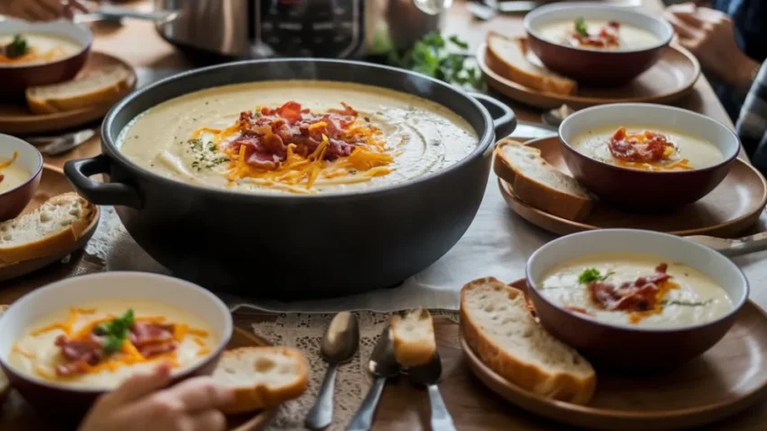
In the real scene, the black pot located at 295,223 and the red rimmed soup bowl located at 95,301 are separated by 15 cm, point to point.
